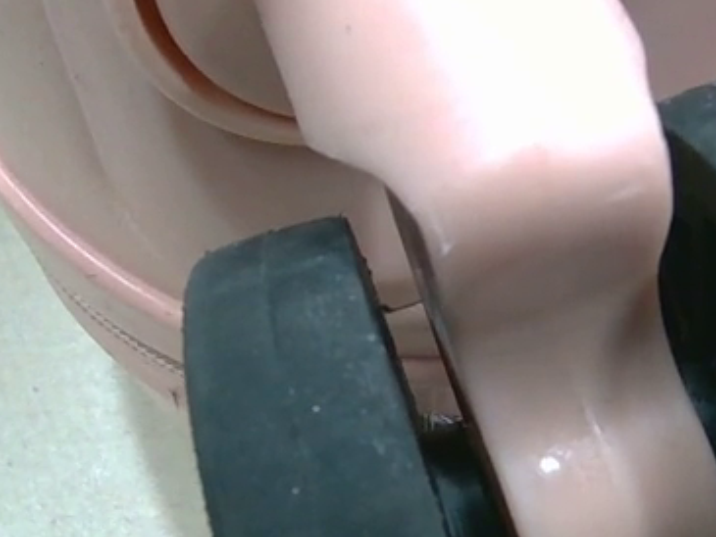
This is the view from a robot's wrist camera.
Prompt: Camera-to-point at 605,367 range?
Response: The depth is 8 centimeters.

Prompt: What is the true 3D distance from the point at 605,367 to the point at 57,4?
Response: 8 centimeters or so.

Prompt: Estimate, in the real 3D scene, the distance from the point at 144,193 to the point at 430,95.
Response: It comes to 7 centimeters.

